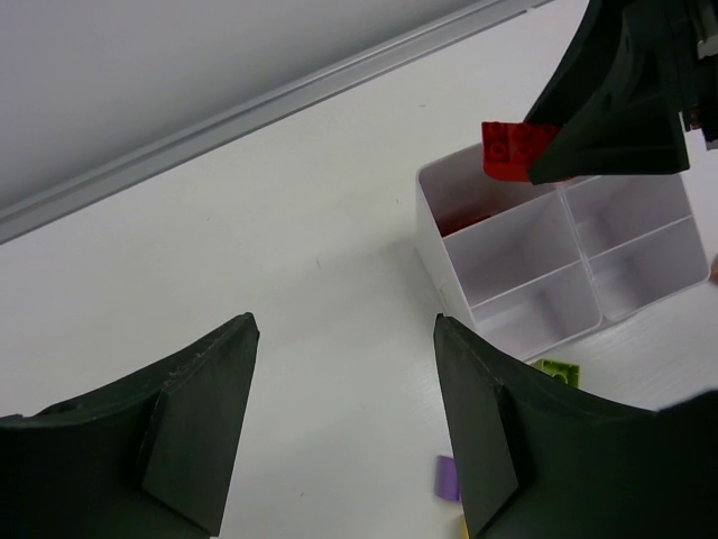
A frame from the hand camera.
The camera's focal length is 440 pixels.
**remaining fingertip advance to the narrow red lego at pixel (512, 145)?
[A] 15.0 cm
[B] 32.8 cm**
[A] 15.0 cm

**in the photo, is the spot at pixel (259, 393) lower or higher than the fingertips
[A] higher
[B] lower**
[B] lower

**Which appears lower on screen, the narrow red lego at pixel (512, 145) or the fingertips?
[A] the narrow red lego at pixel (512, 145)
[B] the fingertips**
[B] the fingertips

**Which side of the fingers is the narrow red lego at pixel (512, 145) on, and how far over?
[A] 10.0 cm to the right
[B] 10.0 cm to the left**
[A] 10.0 cm to the right

